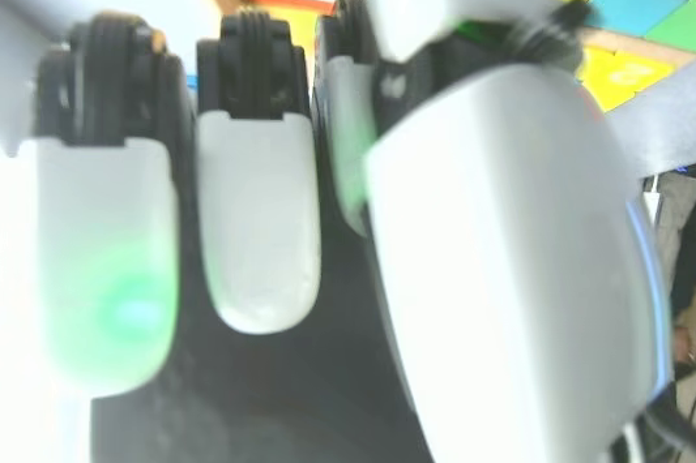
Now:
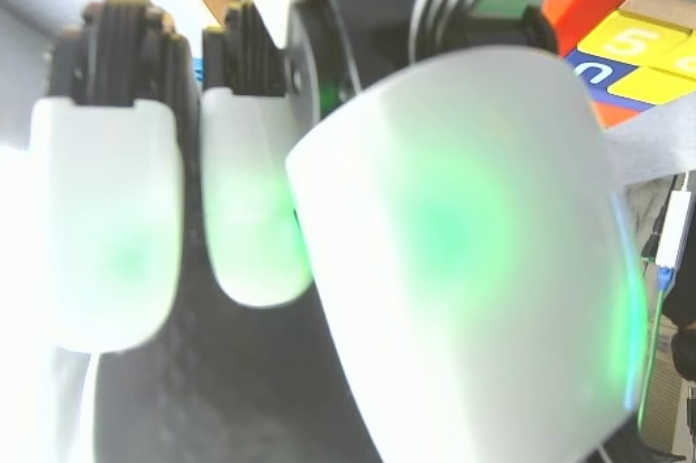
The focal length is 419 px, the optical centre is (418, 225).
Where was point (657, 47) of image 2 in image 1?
[593, 65]
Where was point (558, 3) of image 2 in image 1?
hidden
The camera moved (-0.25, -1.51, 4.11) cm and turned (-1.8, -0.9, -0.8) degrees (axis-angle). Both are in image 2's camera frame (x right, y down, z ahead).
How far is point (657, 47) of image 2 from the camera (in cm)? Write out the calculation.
Match in image 1: (593, 65)
Lens distortion: too large to triangulate
Depth ≈ 15.3 cm
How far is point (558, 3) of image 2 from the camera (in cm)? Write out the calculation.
Match in image 1: hidden, so can't triangulate
Depth ≈ 15.2 cm
